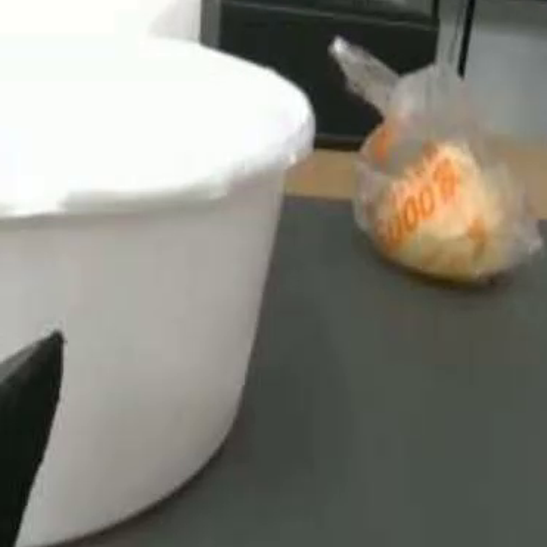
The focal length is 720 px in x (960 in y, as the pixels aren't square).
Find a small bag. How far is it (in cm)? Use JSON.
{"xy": [440, 204], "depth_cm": 39.2}
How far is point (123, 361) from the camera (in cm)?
19.6
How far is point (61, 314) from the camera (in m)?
0.18
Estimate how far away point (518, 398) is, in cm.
32.2
